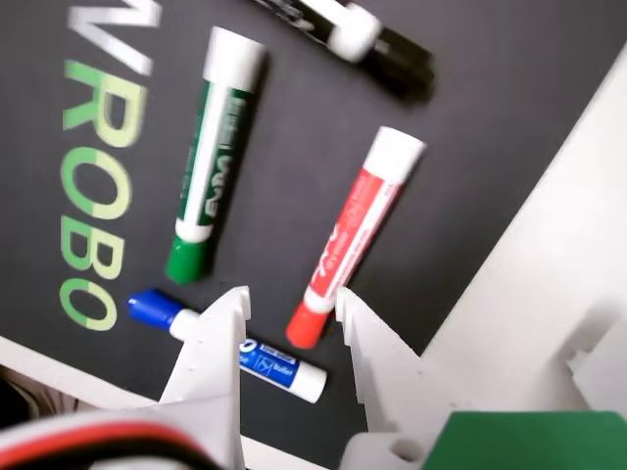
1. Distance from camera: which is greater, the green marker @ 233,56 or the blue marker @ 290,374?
The blue marker.
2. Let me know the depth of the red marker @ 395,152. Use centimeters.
About 10.5cm.
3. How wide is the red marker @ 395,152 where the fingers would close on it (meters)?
0.019m
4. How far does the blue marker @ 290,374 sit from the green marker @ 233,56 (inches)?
Roughly 7.1in in a straight line.
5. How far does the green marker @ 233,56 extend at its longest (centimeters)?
Probably 13.3cm.
